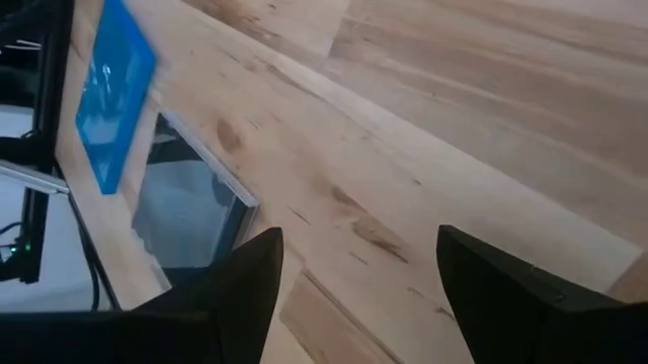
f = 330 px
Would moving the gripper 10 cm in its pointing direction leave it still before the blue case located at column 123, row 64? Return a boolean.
True

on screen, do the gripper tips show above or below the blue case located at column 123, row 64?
Below.

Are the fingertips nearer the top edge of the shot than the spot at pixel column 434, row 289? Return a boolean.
True.

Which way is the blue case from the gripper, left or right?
Left.

